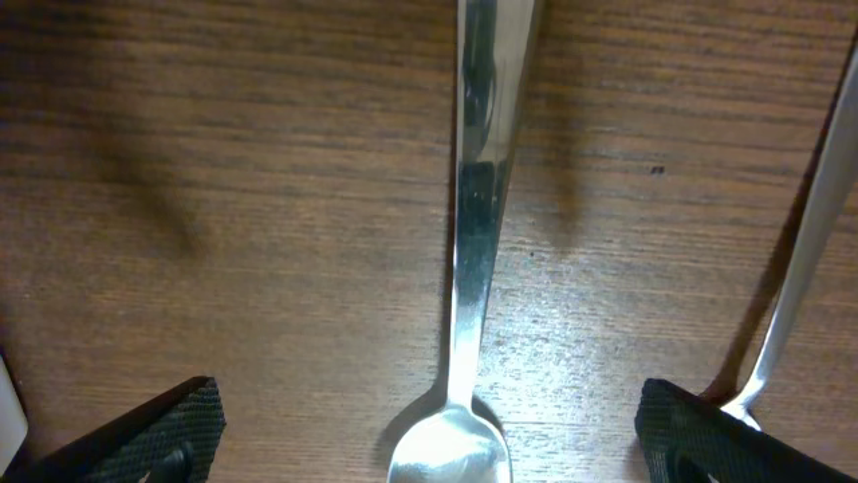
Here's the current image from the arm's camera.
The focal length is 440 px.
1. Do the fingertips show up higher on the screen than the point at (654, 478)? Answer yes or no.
Yes.
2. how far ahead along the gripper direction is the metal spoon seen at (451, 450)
2.6 cm in the pointing direction.
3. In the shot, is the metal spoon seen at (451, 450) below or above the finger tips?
In the shot, the metal spoon seen at (451, 450) is below the finger tips.
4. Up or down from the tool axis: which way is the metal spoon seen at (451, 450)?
Move the gripper down.
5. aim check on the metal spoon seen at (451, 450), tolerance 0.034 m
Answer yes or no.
No.
